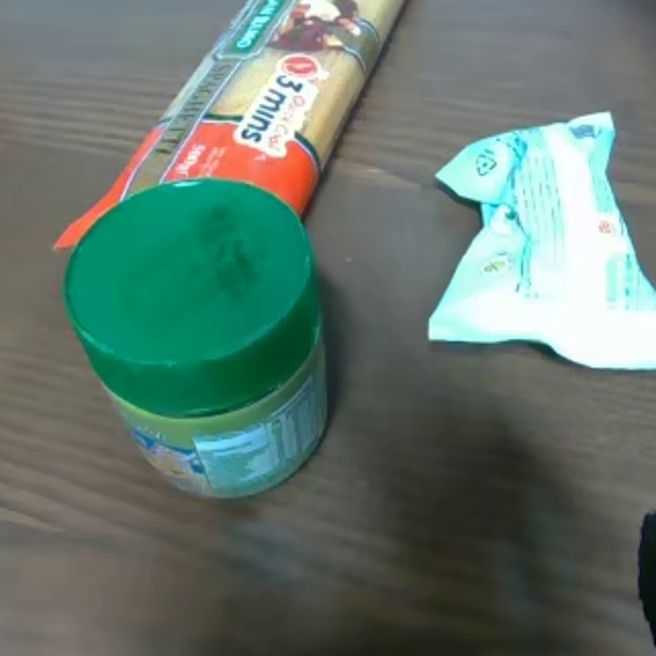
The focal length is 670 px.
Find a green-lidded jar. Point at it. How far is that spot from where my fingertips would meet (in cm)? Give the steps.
Where the fingertips would meet: pixel (308, 538), depth ≈ 9.5 cm
Green-lidded jar: pixel (191, 274), depth ≈ 17.1 cm
Ahead = object depth - fingertip depth = 17.1 - 9.5 = 7.6 cm
Right of the fingertips ≈ -3.1 cm
Down from the fingertips ≈ -4.1 cm
Total distance = √(ahead² + right² + down²) = √(7.6² + (-3.1)² + (-4.1)²) = 9.2 cm
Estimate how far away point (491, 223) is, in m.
0.24
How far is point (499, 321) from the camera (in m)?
0.23
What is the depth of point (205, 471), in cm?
19.4
